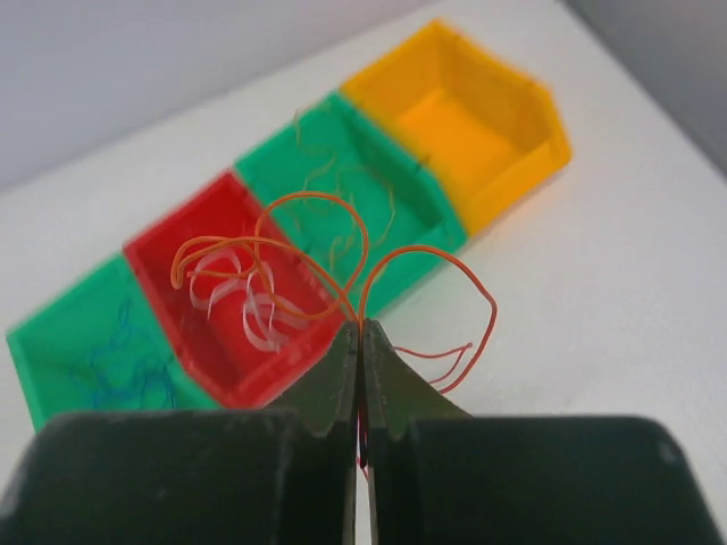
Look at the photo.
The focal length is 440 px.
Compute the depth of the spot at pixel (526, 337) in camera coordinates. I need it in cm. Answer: 36.0 cm
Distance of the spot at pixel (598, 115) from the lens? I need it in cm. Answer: 43.1 cm
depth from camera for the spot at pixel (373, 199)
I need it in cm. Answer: 44.3 cm
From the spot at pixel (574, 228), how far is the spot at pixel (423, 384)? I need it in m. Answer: 0.351 m
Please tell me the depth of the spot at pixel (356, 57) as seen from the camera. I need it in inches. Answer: 21.0 in
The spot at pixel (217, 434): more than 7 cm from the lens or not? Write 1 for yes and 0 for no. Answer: 0
